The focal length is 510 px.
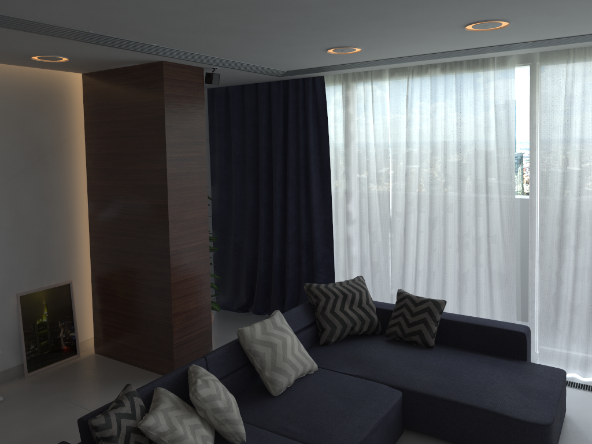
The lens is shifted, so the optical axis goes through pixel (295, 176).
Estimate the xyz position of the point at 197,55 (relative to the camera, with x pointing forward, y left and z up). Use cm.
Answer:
(378, 73, 89)

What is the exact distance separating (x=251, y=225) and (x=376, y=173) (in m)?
1.59

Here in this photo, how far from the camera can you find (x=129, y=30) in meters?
2.98

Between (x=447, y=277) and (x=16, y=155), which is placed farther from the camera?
(x=447, y=277)

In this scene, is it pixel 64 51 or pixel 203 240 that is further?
pixel 203 240

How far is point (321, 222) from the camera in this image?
521cm

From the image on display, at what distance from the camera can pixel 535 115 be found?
418 centimetres

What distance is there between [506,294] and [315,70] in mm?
2556

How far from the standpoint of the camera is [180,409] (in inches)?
101

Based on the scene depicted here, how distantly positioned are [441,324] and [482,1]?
8.17 ft

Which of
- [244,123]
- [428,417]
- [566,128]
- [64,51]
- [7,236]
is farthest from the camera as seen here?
[244,123]

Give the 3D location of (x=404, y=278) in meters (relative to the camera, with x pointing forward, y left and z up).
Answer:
(4.77, -1.01, -0.95)

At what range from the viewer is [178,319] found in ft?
13.6

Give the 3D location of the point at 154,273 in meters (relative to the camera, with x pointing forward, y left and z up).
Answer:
(4.19, 1.16, -0.80)

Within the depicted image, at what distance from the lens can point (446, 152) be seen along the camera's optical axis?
451 centimetres

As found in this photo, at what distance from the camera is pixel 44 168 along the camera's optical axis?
4.41 meters

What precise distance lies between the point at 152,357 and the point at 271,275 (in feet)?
5.61

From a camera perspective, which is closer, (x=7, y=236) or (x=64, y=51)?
(x=64, y=51)

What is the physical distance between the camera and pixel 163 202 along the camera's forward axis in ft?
13.4

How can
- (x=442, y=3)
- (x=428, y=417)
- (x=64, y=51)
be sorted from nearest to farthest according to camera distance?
(x=442, y=3)
(x=428, y=417)
(x=64, y=51)

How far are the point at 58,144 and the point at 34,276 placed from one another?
45.1 inches

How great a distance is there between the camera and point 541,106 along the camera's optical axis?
13.3 feet

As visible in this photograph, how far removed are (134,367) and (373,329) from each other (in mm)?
2068
